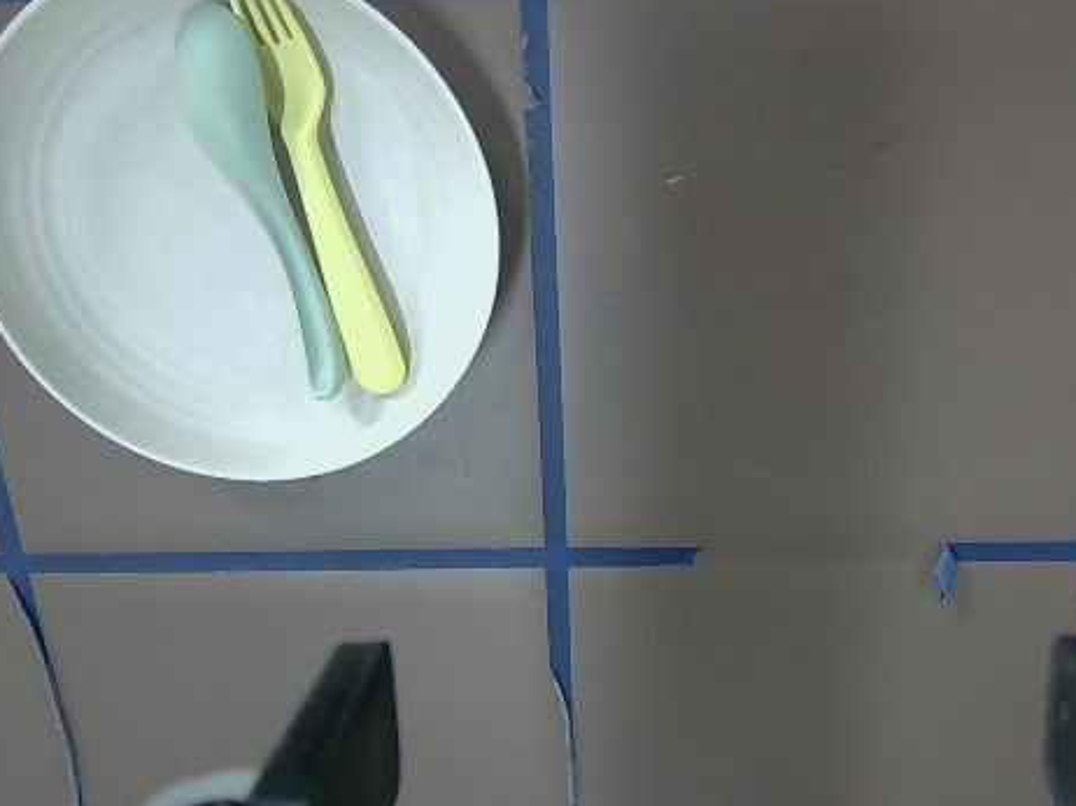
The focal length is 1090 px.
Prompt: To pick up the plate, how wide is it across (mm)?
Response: 200

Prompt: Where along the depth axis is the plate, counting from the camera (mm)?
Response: 432

